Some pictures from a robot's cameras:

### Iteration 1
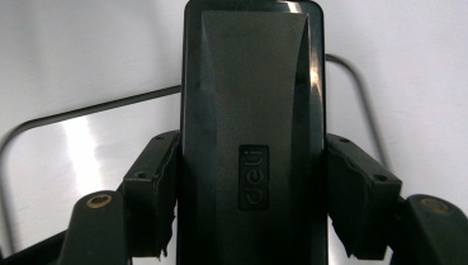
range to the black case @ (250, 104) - 8.2 centimetres
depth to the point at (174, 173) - 7.8 centimetres
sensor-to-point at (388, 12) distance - 14.4 centimetres
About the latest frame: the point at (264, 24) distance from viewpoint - 8.4 centimetres
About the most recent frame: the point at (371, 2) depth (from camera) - 14.3 centimetres

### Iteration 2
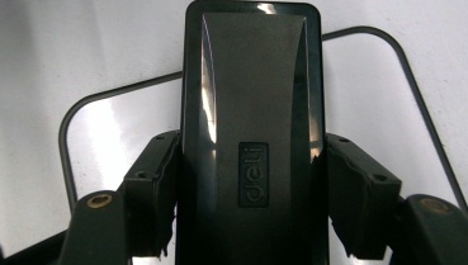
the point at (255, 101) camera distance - 8.3 centimetres

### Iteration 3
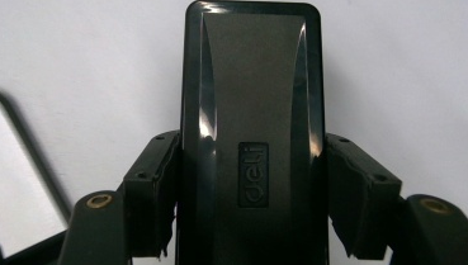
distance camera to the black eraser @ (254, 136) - 8.1 centimetres
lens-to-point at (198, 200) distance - 7.8 centimetres

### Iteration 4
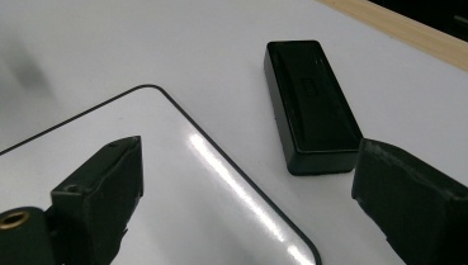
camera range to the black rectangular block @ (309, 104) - 20.6 centimetres
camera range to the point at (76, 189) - 6.1 centimetres
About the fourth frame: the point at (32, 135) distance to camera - 21.4 centimetres
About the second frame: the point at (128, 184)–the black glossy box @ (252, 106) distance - 4.1 centimetres
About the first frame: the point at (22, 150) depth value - 10.9 centimetres
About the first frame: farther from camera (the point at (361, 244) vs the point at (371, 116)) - the point at (371, 116)
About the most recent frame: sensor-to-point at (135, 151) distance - 8.5 centimetres
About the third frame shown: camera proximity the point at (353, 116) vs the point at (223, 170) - the point at (223, 170)
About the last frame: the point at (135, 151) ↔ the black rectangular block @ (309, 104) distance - 15.2 centimetres
